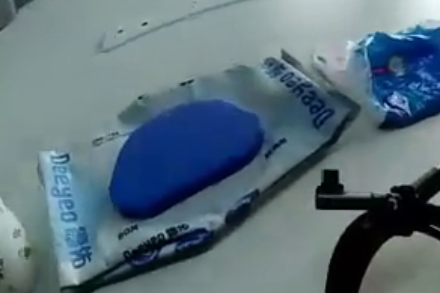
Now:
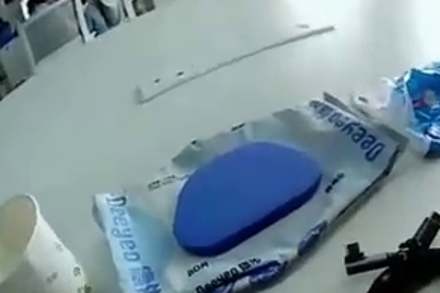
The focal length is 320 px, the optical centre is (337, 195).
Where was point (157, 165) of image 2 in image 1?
[103, 121]
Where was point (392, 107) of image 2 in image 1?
[351, 71]
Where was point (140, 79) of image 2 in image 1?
[105, 29]
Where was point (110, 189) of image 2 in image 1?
[56, 146]
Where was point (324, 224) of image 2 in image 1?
[256, 192]
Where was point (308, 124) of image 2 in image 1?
[258, 83]
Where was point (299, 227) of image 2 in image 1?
[231, 193]
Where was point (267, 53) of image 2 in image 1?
[235, 6]
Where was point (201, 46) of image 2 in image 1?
out of view
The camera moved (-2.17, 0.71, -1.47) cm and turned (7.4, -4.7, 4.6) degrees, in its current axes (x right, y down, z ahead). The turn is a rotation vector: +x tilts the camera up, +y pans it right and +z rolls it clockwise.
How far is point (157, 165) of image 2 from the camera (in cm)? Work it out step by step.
In image 1: (103, 121)
Lens distortion: too large to triangulate
Depth by eye ≈ 24.6 cm
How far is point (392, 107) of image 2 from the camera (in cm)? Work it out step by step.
In image 1: (351, 71)
Lens distortion: too large to triangulate
Depth by eye ≈ 24.7 cm
